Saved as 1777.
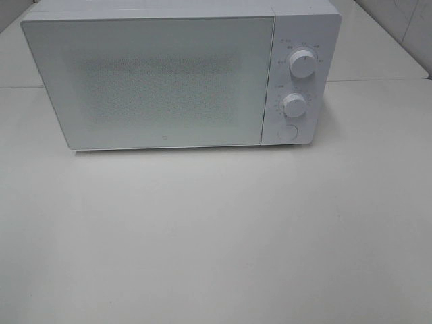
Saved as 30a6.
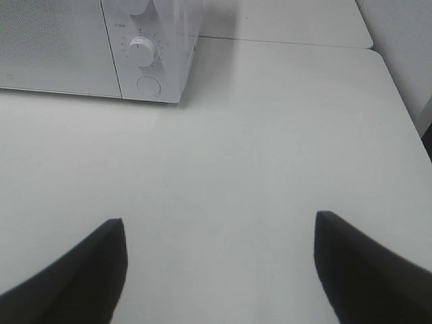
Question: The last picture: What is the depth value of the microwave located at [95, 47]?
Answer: 47.1 centimeters

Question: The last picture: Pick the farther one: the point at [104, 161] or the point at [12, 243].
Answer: The point at [104, 161]

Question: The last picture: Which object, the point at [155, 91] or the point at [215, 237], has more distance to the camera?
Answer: The point at [155, 91]

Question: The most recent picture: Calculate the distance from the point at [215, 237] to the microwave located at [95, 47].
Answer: 30.5 centimeters

